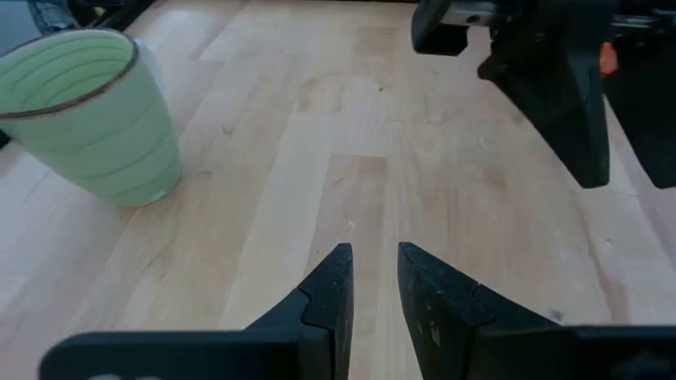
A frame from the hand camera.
The green mug at (86, 112): does the gripper go up or down in its camera picture to point straight at it?

up

How far in front of the tool tip does the green mug at (86, 112) sit along the approach axis, ignoring sideways offset, in mm?

88

Work out how far left or right the green mug at (86, 112) is from the claw. I need it in mm. Use signs: + is right.

-147

